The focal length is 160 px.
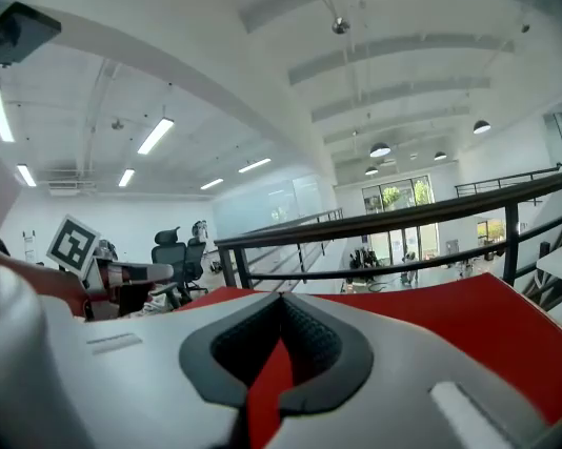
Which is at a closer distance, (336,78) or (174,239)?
(174,239)

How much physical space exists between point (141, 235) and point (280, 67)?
20.096 ft

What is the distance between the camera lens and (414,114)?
3415 mm

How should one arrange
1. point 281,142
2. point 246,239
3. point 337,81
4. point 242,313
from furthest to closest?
point 337,81 > point 281,142 > point 246,239 > point 242,313

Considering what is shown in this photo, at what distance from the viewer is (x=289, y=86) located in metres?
2.513

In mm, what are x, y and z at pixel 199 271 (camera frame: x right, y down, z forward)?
(-1461, 863, 2637)

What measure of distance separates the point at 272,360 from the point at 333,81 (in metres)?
4.174

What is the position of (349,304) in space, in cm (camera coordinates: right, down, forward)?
(22.3, 26.3, 46.7)

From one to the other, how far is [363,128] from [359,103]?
1.194 meters

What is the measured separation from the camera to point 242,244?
0.872m

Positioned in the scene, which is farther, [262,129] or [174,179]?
[174,179]

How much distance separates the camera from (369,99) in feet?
9.901

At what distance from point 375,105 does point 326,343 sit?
513.5 cm

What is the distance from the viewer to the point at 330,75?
93.05 inches

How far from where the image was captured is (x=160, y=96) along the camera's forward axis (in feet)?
6.540

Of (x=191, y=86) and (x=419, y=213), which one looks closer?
(x=419, y=213)

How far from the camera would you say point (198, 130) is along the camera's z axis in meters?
3.476

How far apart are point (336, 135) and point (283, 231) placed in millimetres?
5319

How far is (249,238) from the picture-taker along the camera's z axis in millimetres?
843

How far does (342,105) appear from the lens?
336.6 cm

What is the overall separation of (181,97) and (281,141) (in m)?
2.319

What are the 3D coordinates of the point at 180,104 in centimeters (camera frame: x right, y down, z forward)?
(-206.8, -241.7, 241.4)

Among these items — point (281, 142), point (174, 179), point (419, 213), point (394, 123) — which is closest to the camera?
point (419, 213)
